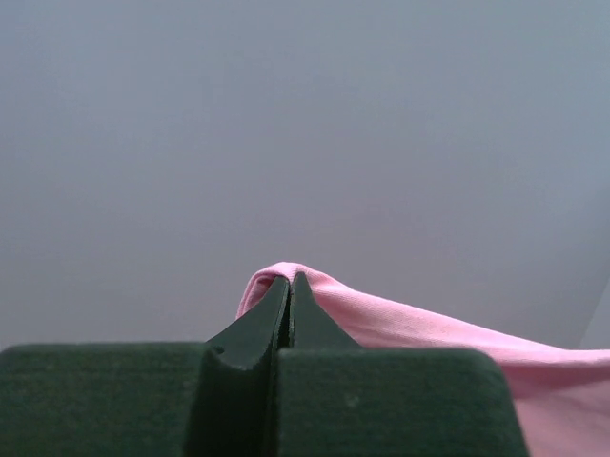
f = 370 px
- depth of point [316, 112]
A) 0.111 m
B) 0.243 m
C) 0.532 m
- C) 0.532 m
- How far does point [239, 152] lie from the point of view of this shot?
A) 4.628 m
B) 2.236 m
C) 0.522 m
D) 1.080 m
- C) 0.522 m
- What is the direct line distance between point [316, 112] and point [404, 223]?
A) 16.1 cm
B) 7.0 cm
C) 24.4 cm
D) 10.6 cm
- C) 24.4 cm
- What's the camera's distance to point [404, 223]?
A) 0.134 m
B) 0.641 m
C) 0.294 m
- B) 0.641 m
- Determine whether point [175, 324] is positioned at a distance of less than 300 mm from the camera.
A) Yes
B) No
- B) No
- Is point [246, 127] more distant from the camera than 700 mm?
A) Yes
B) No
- B) No
